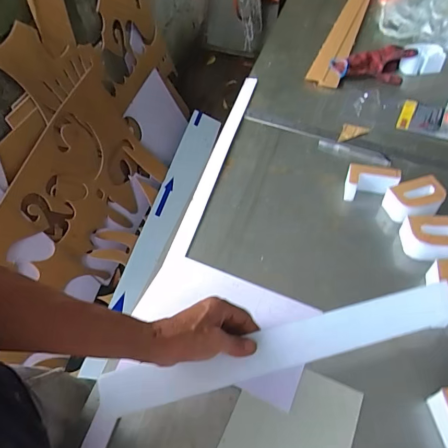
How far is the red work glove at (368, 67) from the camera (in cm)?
86.9
